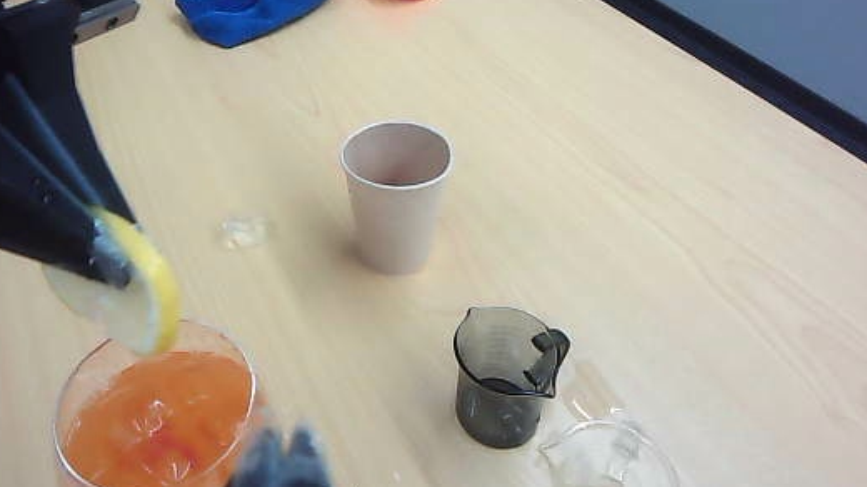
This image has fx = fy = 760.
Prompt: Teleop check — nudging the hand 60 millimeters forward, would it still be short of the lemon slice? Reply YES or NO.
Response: YES

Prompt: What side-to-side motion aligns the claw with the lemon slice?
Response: left: 59 millimeters

